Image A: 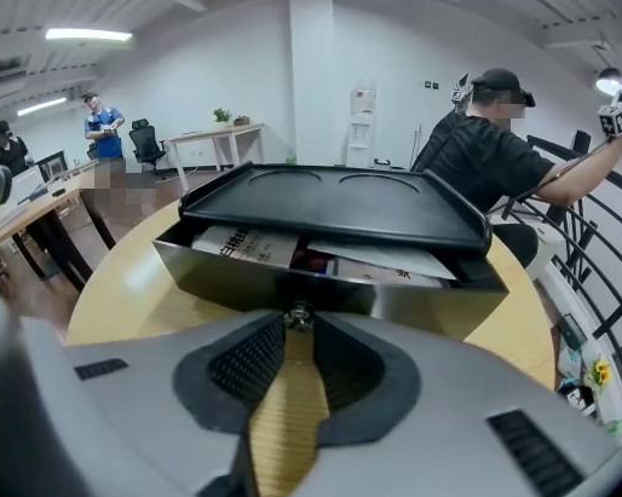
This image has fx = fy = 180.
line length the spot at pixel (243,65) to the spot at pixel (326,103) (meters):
1.34
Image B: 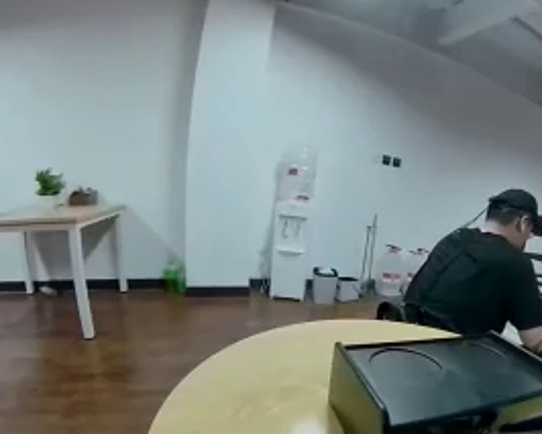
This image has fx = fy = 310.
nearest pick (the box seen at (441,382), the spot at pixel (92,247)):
box seen at (441,382)
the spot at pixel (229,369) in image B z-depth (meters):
0.40
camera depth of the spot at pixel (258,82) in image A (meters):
1.83
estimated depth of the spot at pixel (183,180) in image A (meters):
1.96
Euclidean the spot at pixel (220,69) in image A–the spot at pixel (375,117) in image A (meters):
2.34
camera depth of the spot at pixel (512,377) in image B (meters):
0.23
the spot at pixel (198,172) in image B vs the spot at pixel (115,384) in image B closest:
spot at pixel (115,384) in image B
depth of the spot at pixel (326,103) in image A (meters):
1.83
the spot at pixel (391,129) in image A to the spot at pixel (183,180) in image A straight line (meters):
2.87
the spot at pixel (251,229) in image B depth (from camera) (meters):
2.72
